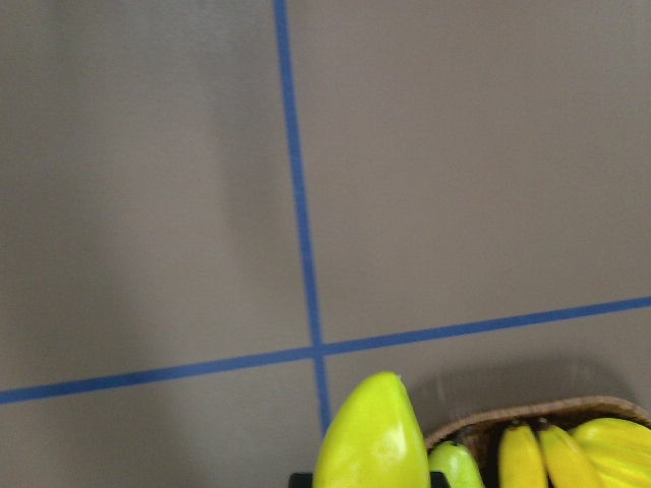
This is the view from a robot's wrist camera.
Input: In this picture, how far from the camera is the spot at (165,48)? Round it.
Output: Its depth is about 0.35 m.
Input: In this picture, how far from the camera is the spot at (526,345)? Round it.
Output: Its depth is about 0.43 m.
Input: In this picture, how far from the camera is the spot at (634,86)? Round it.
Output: Its depth is about 0.44 m.
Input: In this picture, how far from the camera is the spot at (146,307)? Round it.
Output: Its depth is about 0.36 m.
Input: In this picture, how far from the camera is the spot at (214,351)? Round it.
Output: Its depth is about 0.37 m.
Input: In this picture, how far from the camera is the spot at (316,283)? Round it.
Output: Its depth is about 0.39 m.
